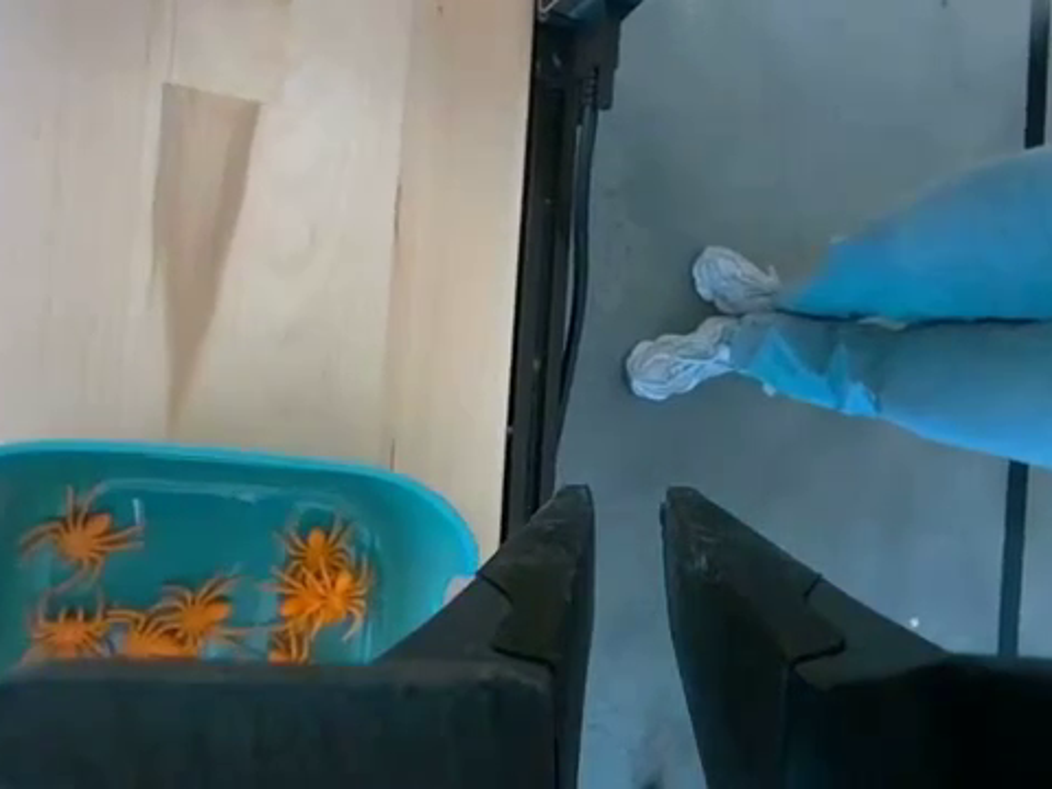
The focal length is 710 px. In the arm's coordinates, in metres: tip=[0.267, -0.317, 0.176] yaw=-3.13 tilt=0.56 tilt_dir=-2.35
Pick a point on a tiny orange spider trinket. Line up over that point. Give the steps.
Tiny orange spider trinket: at (66, 636)
Spot straight below the gripper: (407, 464)
Error right in the picture ≈ -0.112 m
Error up in the picture ≈ -0.053 m
Picture right, in the arm's axes = (cos(yaw), sin(yaw)) = (cos(-3.13), sin(-3.13)) = (-1.000, -0.012)
Picture up, in the arm's axes = (-sin(yaw), cos(yaw)) = (0.012, -1.000)
Move = error right × picture right + error up × picture up = -0.112 × (-1.000, -0.012) + (-0.053) × (0.012, -1.000) = (0.111, 0.054) m
New position = tip + move = (0.267, -0.317) + (0.111, 0.054) = (0.378, -0.263) m
Length of the move = √(0.111² + 0.054²) = 0.123 m
Lined up already (within 0.02 m)? 0.123 ≥ 0.02, so no
